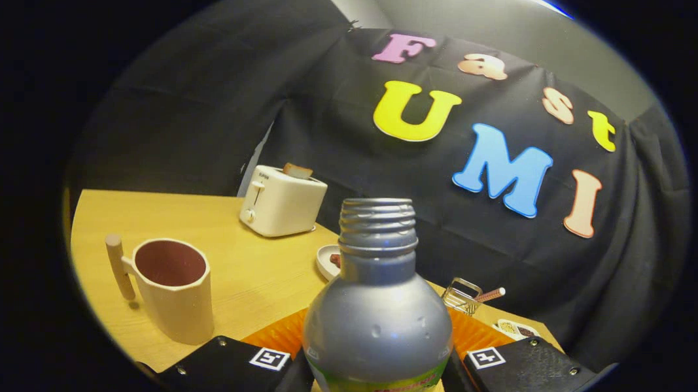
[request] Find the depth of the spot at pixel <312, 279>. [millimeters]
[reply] 332
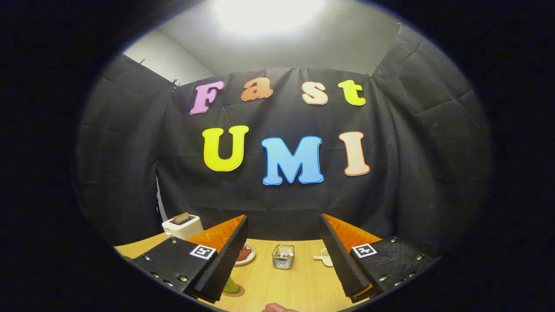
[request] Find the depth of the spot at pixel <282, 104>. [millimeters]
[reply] 816
